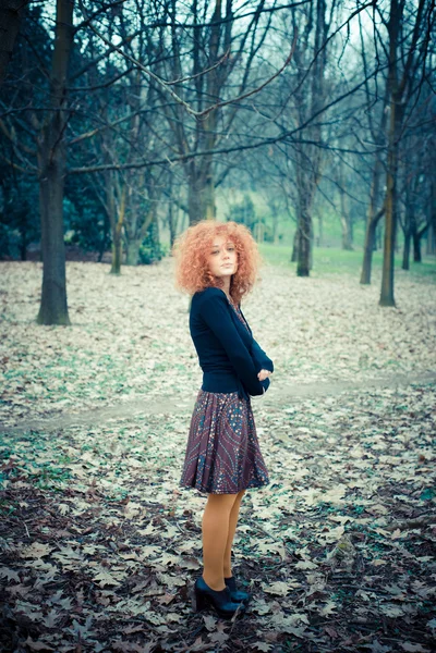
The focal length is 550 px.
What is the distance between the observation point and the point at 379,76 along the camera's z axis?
59.1 ft

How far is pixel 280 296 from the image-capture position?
17469 mm

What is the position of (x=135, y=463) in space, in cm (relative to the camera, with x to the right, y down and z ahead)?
(-78, 129, 518)

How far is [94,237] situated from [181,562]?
23822mm

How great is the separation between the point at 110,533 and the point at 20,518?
663 millimetres

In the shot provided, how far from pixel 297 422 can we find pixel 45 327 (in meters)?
6.38

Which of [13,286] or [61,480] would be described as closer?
[61,480]

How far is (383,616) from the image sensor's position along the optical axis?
2965 mm

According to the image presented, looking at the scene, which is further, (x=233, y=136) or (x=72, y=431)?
(x=233, y=136)

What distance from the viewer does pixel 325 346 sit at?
424 inches

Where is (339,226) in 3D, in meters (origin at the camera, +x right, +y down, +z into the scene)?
(14.57, -11.96, 65.62)

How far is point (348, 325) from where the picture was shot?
42.5ft

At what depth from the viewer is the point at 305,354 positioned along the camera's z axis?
397 inches

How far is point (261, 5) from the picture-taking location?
5.01 m

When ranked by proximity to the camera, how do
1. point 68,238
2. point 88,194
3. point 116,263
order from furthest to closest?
point 68,238 → point 88,194 → point 116,263

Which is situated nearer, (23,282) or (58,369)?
(58,369)

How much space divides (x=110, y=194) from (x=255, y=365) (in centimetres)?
1836

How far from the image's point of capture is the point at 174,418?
6488 mm

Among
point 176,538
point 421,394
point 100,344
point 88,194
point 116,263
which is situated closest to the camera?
point 176,538

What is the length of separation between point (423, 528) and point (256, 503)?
4.19 ft

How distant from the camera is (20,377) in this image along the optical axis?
777 centimetres

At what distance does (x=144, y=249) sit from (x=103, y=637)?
24.7 meters

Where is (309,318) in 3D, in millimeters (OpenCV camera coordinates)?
(2293, -206, 13789)
